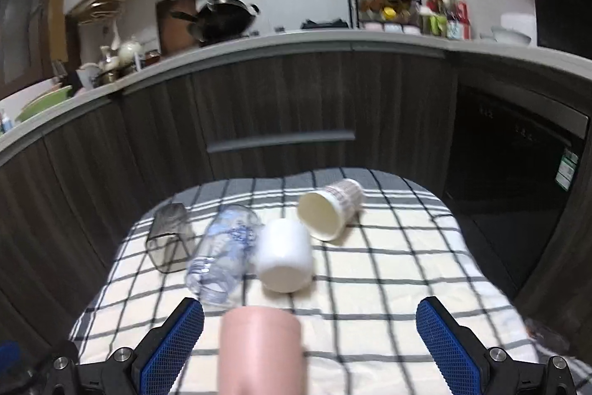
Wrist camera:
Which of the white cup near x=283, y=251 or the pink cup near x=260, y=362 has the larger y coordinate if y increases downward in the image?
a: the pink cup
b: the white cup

a: the pink cup

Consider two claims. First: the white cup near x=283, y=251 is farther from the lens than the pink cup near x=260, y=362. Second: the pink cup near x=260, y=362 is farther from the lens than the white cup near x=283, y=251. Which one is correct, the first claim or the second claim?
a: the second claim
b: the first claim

b: the first claim

